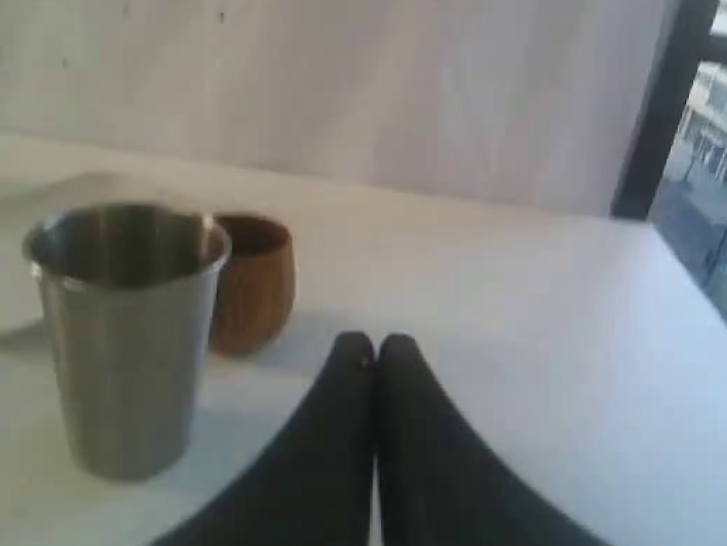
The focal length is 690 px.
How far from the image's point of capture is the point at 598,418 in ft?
1.434

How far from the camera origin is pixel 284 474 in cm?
7.7

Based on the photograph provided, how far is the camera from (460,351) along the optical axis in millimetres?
486

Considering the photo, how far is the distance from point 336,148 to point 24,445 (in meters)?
0.451

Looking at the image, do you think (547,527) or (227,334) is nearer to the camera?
(547,527)

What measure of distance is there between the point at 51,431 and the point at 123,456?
6.2cm

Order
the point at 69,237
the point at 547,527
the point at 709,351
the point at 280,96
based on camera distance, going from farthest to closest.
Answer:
1. the point at 280,96
2. the point at 709,351
3. the point at 69,237
4. the point at 547,527

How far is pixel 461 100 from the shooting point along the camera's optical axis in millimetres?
694

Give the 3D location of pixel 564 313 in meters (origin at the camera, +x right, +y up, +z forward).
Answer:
(0.159, -0.031, 0.554)

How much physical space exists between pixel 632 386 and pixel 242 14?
0.485 metres

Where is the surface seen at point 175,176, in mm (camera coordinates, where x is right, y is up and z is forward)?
(-193, 99, 708)

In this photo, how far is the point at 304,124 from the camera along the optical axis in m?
0.718

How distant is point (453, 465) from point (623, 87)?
0.679 m

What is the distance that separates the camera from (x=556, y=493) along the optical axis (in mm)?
376

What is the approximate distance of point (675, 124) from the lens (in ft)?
2.282

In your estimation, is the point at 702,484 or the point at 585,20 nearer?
the point at 702,484

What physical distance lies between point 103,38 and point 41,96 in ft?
0.321

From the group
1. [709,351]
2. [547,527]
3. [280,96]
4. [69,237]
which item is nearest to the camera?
[547,527]

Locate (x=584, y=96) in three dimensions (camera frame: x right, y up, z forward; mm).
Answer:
(221, 177, 684)

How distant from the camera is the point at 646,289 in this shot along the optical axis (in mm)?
611

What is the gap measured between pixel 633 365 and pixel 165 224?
0.337 meters

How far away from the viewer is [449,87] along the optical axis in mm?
689

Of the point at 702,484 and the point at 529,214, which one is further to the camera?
the point at 529,214
